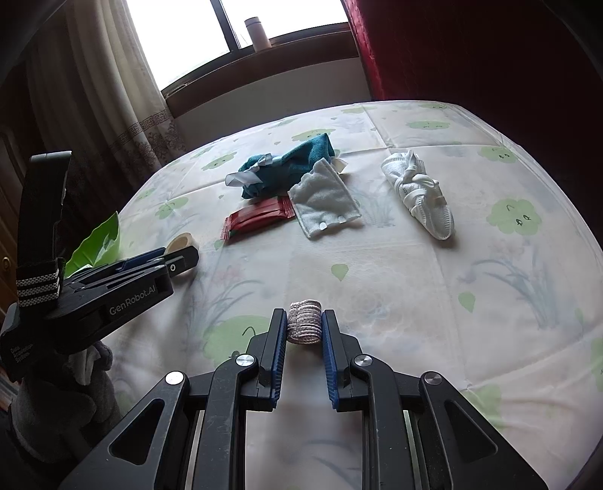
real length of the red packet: 6.9 cm
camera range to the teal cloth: 21.0 cm
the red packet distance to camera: 20.0 cm
